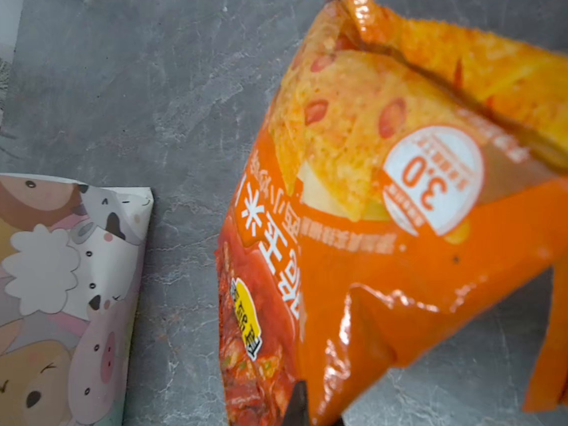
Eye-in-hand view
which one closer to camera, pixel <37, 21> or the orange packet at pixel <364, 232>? the orange packet at pixel <364, 232>
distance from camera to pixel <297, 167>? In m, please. 0.10 m
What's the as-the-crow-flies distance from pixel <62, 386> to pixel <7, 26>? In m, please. 0.64 m
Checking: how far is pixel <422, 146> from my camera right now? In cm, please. 7 cm
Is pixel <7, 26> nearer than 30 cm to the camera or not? no
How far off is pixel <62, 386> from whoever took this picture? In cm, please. 19 cm
